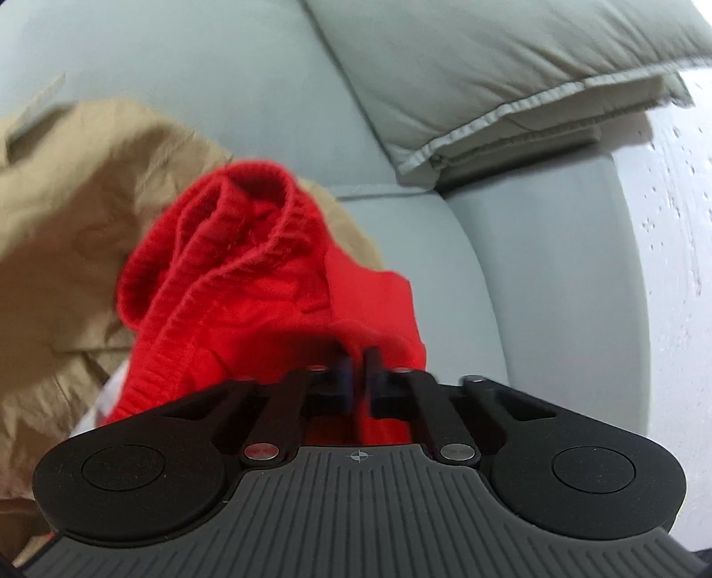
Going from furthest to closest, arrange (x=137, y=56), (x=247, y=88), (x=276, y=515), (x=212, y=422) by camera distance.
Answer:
(x=247, y=88) > (x=137, y=56) > (x=212, y=422) > (x=276, y=515)

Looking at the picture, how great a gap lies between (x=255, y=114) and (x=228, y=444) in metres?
0.230

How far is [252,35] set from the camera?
0.716 ft

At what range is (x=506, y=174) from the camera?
1.367 feet

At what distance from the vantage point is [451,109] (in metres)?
0.266

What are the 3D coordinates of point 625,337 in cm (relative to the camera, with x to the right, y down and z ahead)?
(40.9, 8.7, 38.7)

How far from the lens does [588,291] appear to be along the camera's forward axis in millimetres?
400

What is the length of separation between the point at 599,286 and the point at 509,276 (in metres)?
0.145

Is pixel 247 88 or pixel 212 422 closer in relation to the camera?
pixel 212 422

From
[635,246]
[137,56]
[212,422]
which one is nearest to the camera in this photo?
[212,422]

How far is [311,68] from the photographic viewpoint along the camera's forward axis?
0.256 m

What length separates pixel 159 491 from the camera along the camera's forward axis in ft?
0.141

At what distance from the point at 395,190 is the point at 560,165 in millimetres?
267

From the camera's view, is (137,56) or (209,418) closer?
(209,418)

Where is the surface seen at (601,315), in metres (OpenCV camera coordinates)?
(0.358, 0.049, 0.397)

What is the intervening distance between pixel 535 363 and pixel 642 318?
0.647 feet

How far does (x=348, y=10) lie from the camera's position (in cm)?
22.6

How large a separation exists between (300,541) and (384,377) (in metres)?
0.071

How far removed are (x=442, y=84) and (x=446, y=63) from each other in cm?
2.1

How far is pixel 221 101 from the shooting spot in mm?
200

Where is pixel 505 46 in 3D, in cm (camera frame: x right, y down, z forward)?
(11.8, -19.2, 20.0)

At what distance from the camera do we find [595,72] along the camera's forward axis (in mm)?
188

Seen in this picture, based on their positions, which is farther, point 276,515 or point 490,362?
point 490,362
